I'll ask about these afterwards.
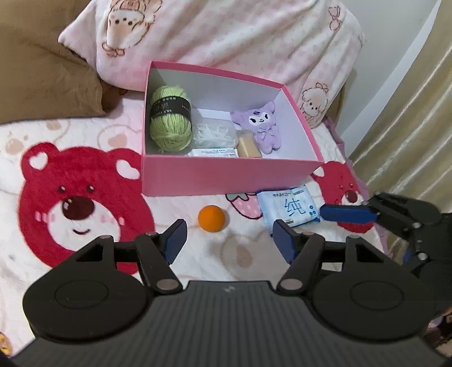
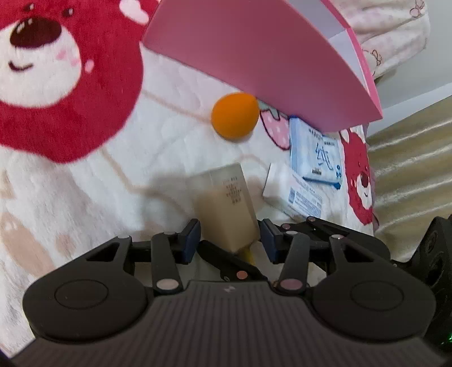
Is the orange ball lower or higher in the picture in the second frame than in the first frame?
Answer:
higher
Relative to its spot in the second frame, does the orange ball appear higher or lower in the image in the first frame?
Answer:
lower
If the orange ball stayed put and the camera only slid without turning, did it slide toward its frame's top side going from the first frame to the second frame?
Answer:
no
